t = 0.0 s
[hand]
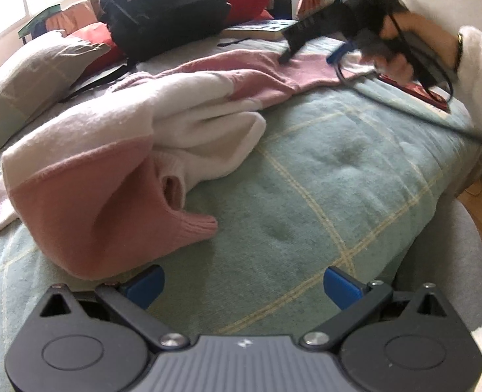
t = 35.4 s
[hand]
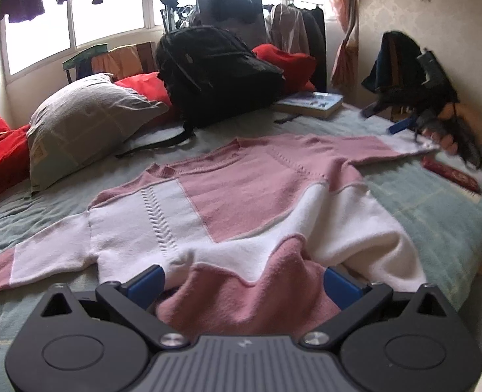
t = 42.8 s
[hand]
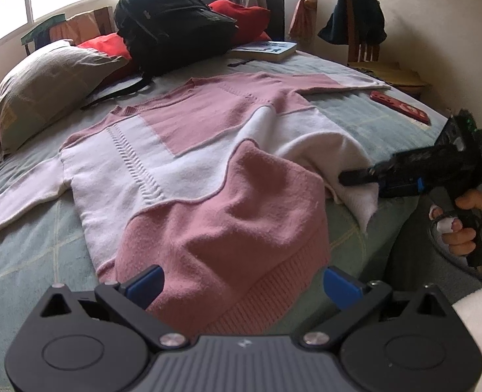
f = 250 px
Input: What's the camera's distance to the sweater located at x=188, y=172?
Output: 0.282 metres
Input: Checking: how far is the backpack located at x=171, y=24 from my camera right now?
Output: 0.560 metres
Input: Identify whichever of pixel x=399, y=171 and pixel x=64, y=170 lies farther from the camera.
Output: pixel x=64, y=170
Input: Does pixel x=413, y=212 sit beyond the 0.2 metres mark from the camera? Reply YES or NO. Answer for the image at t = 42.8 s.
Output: YES
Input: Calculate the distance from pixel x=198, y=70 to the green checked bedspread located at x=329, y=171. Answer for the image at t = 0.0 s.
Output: 0.260 metres
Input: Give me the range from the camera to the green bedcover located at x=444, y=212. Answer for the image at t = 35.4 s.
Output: 0.311 metres
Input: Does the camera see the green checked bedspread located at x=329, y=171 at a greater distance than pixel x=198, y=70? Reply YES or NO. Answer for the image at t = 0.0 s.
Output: NO
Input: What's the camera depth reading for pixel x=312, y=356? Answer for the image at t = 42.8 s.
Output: 0.050 metres
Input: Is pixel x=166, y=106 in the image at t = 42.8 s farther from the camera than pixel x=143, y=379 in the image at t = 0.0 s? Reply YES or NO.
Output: YES
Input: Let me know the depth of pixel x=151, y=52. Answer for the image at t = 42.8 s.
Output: 0.580 metres
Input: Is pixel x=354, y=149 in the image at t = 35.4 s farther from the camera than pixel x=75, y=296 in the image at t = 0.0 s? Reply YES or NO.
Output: YES
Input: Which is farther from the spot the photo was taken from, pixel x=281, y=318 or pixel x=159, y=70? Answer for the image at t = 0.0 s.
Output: pixel x=159, y=70
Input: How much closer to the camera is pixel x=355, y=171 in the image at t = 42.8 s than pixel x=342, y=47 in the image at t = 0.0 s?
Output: 0.042 metres
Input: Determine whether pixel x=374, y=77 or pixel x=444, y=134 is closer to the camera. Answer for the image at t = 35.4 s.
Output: pixel x=444, y=134
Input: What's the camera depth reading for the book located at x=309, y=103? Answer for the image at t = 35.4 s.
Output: 0.784 metres
